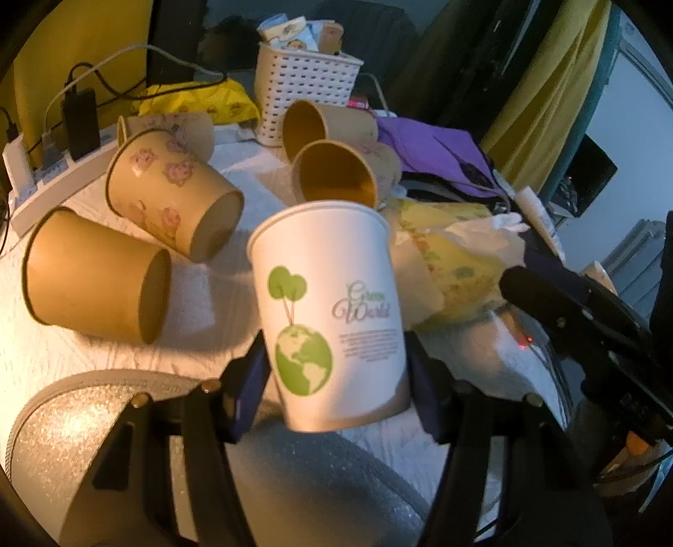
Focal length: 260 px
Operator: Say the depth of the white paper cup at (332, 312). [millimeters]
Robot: I'd estimate 89 mm.
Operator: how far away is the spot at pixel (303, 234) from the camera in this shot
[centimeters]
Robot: The camera is 9.5 cm from the spot at pixel (303, 234).
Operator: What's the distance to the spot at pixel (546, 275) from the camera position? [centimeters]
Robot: Roughly 13.0 cm from the viewpoint.
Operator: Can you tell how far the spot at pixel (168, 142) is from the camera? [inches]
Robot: That's 4.9 in.
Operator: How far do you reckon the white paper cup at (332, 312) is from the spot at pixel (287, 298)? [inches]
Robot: 0.7 in
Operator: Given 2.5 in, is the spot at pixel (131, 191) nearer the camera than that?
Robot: nope
